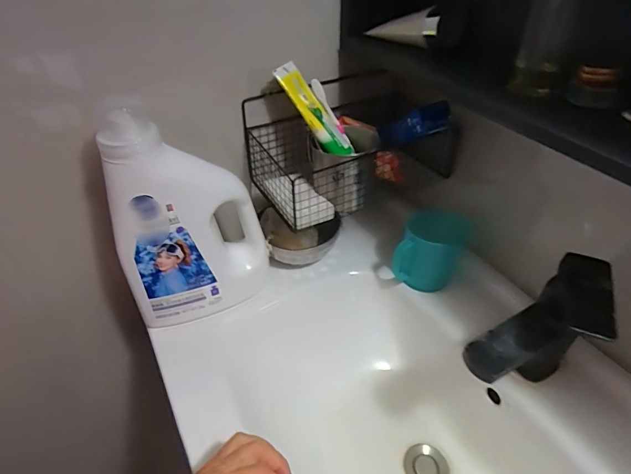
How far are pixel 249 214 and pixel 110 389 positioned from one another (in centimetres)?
44.3

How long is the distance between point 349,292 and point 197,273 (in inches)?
9.31

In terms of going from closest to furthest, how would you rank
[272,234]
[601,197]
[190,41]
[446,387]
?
[190,41] → [446,387] → [272,234] → [601,197]

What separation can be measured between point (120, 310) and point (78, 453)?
0.857 feet

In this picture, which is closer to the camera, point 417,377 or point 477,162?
point 417,377

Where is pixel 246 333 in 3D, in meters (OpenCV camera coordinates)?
(-0.100, 0.140, 0.592)

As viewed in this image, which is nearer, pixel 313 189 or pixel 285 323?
pixel 313 189

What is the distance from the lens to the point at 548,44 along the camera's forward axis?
1.252 ft

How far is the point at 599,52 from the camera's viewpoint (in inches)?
14.49

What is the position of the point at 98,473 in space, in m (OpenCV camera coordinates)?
(-0.370, 0.404, 0.698)

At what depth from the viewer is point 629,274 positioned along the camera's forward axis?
1.707ft

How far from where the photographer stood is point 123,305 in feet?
2.245

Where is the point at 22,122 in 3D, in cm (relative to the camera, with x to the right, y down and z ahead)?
(-31.3, -12.2, 43.7)

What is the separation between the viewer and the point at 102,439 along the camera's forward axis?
712mm

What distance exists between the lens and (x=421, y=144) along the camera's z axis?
599mm

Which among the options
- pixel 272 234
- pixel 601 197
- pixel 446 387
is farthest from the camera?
pixel 601 197

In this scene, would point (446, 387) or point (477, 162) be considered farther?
point (477, 162)

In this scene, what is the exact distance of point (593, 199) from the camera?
2.374ft

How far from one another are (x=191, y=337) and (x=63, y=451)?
1.198ft

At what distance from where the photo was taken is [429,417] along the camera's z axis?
57.0 cm

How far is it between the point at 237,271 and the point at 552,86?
0.431 m

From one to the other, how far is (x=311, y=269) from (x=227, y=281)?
0.462 ft

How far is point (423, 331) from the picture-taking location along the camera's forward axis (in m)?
0.600
